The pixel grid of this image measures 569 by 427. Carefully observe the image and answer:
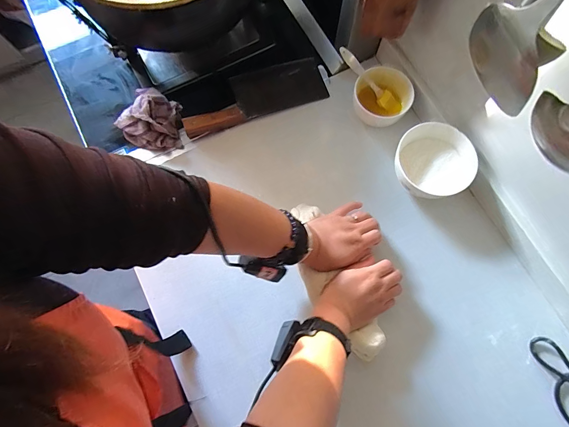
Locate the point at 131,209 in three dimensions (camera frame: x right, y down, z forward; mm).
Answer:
(-122, -2, 255)

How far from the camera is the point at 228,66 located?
2.163 feet

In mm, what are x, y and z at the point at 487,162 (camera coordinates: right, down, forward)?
(343, -86, 536)

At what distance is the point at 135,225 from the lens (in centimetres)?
26.4

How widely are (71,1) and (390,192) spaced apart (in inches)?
24.21

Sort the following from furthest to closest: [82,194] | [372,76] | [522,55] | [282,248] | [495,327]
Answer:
[372,76] → [495,327] → [282,248] → [522,55] → [82,194]

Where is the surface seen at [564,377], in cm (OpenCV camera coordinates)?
(43.9, 25.8, 48.7)

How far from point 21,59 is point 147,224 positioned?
201.2cm

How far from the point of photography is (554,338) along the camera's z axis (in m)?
0.51

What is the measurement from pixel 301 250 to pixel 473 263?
0.34 meters

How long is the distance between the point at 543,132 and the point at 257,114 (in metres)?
0.45

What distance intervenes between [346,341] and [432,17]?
0.51 metres

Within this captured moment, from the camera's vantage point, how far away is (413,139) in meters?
0.57

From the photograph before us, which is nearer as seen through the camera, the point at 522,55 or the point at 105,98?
the point at 522,55

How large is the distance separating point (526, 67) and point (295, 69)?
0.45 m

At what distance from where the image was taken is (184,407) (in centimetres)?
45.9

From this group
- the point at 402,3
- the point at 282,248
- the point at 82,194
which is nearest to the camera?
the point at 82,194

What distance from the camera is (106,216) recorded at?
243 millimetres

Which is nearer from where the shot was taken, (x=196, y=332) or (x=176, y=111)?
(x=196, y=332)

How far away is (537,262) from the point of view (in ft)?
1.72

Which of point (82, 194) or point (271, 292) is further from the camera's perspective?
point (271, 292)

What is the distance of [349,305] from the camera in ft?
1.50

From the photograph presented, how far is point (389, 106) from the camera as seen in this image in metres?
0.61
